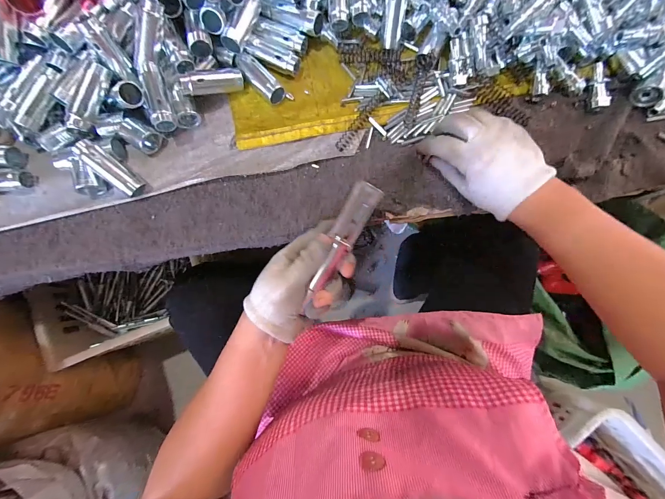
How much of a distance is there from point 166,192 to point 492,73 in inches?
16.10

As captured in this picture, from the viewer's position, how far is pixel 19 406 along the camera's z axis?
0.582 meters

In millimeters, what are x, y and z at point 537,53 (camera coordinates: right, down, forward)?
(234, -225, 343)

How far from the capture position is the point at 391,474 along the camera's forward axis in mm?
180

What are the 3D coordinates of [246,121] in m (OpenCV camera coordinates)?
(-0.103, -0.154, 0.360)

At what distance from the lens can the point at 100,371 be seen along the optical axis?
0.752 meters

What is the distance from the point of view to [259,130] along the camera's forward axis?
0.356 m

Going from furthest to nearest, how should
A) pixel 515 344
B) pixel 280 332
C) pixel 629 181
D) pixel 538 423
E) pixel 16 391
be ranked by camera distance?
pixel 16 391, pixel 515 344, pixel 629 181, pixel 280 332, pixel 538 423

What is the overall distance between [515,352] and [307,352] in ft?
1.054

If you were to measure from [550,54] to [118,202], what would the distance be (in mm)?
518

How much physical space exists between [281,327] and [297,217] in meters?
0.126

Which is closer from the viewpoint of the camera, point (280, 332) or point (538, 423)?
point (538, 423)

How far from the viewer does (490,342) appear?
1.449 feet

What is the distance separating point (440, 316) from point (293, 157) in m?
0.336

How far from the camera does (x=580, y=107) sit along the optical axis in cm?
36.1

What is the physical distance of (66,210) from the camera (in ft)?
1.156

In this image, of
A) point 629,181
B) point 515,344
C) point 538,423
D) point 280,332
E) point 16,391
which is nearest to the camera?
point 538,423

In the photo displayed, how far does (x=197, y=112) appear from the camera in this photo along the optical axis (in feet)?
1.159

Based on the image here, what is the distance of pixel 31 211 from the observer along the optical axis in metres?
0.357

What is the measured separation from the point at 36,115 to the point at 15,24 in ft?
0.320

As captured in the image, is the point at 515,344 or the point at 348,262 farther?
the point at 515,344

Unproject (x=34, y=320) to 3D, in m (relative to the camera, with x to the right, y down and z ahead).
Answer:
(-0.626, 0.149, 0.627)

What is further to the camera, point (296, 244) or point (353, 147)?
point (353, 147)
